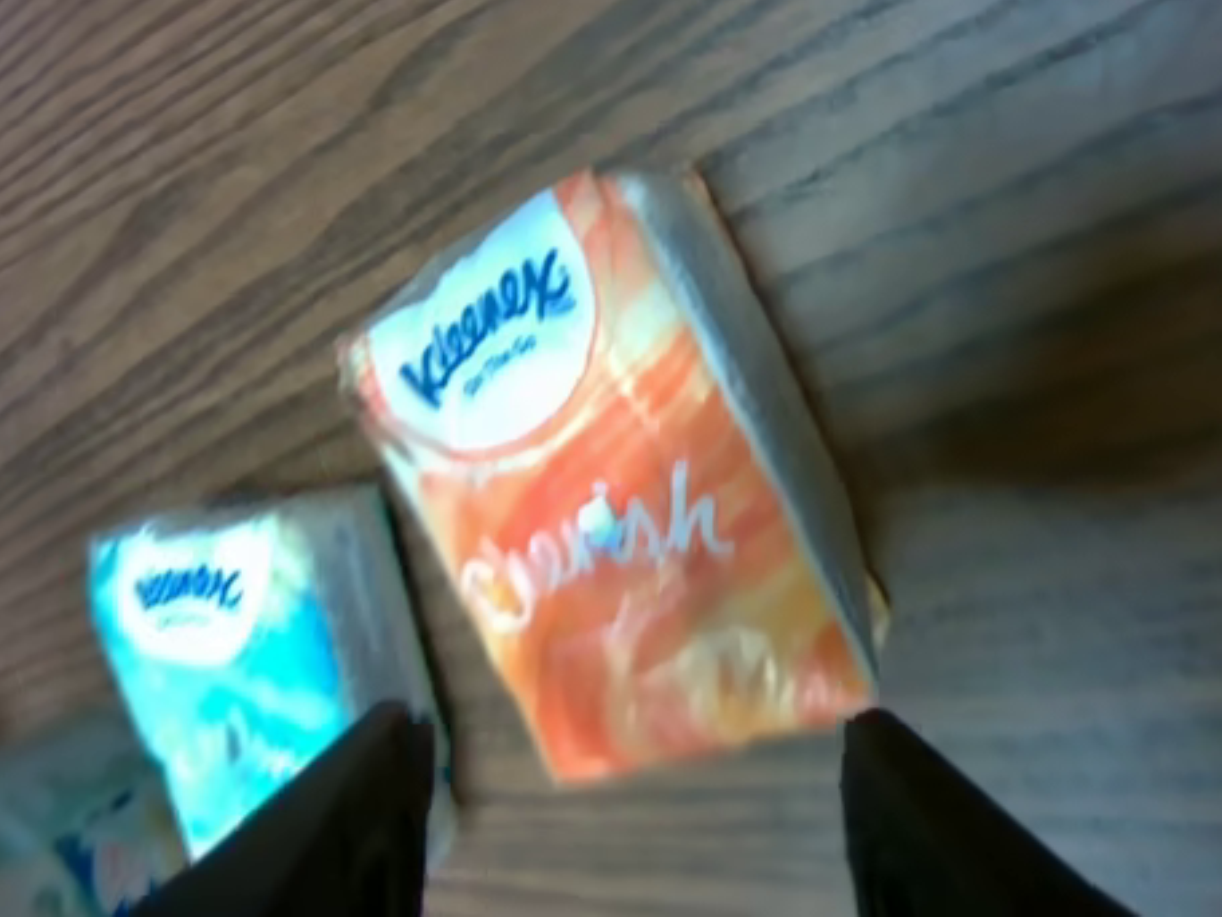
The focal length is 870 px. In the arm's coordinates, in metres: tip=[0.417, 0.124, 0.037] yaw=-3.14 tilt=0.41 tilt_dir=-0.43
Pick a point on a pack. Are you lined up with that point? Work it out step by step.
Pack: at (623, 489)
Where the gripper would land: (709, 668)
Gap right in the picture ≈ -0.011 m
Gap up in the picture ≈ 0.023 m
Picture right, in the arm's axes = (cos(yaw), sin(yaw)) = (cos(-3.14), sin(-3.14)) = (-1.000, -0.002)
Picture up, in the arm's axes = (-sin(yaw), cos(yaw)) = (0.002, -1.000)
Move = gap right * picture right + gap up * picture up = -0.011 * (-1.000, -0.002) + 0.023 * (0.002, -1.000) = (0.011, -0.023) m
Target = tip + move = (0.417, 0.124) + (0.011, -0.023) = (0.428, 0.101) m
Length of the move = sqrt(0.011^2 + (-0.023)^2) = 0.025 m
Lined up (within 0.02 m)? 0.025 >= 0.02, so no
